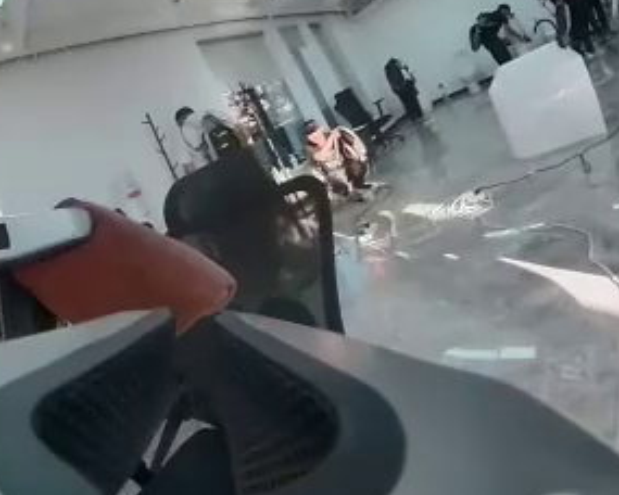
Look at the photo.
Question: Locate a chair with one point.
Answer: <263, 220>

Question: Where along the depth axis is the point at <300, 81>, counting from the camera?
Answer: About 4.63 meters.

